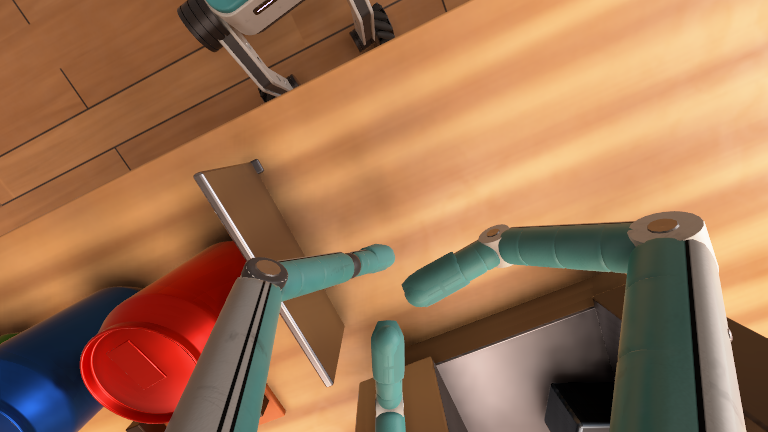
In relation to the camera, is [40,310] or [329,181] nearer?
[329,181]

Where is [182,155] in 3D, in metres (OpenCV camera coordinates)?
(-0.142, -0.043, 0.198)

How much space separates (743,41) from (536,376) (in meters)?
0.265

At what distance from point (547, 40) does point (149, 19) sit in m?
1.142

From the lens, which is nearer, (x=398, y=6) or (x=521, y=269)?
(x=521, y=269)

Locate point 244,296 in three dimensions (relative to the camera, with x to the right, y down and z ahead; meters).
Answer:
(-0.039, 0.022, 0.078)

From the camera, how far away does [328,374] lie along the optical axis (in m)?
0.179

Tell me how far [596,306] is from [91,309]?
340mm

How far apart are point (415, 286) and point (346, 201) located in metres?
0.109

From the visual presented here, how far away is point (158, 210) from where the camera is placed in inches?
8.23

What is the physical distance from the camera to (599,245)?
0.263 feet

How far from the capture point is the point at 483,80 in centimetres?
18.7

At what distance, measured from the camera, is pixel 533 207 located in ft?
0.692

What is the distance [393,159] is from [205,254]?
0.455 ft

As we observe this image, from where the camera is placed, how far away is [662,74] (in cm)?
18.7

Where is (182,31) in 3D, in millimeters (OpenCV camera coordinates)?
(-607, -556, 849)

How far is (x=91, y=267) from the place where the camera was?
8.69 inches

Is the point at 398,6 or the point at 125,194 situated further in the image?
the point at 398,6

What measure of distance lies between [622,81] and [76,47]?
1.352 meters

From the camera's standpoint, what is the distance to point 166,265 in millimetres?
221

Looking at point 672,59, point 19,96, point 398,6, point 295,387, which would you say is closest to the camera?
point 672,59

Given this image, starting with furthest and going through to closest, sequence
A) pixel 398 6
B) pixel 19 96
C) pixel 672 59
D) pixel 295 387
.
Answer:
1. pixel 19 96
2. pixel 398 6
3. pixel 295 387
4. pixel 672 59

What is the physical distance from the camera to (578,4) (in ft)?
0.577
